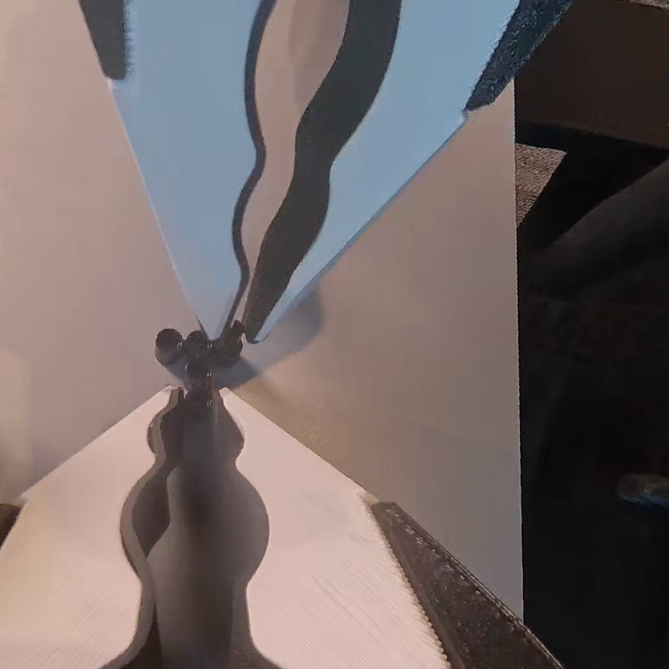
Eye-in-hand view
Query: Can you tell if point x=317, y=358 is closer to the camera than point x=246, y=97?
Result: No.
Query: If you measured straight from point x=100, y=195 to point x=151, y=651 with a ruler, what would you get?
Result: 142 mm.
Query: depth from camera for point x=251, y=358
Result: 163 mm.
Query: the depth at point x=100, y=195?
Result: 169 mm.
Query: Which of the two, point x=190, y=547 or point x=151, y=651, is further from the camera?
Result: Point x=190, y=547.
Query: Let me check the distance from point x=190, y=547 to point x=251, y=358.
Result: 56 mm.
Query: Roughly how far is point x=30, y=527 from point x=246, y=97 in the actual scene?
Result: 77 mm.
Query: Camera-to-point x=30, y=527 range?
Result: 78 mm.
